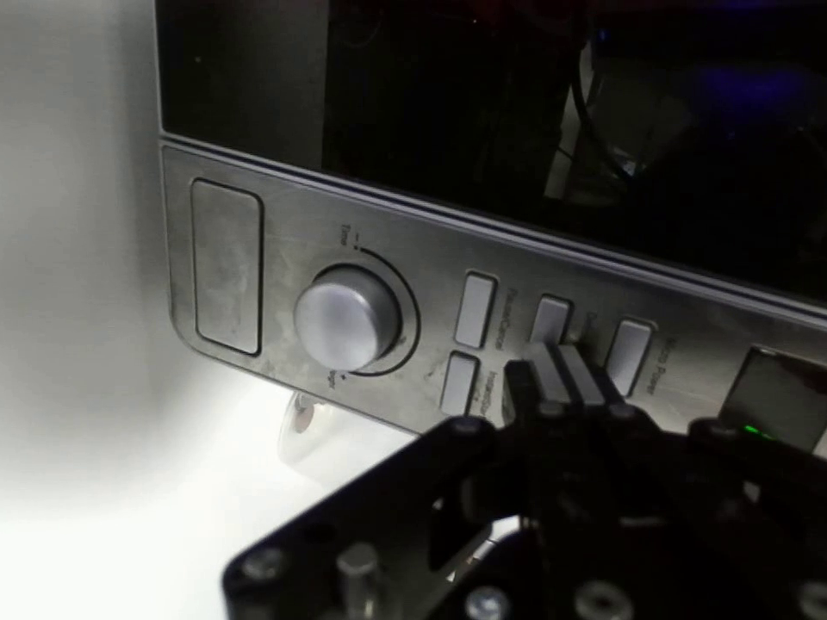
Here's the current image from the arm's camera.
- Could you tell me the width of the round knob, in cm?
= 3.2
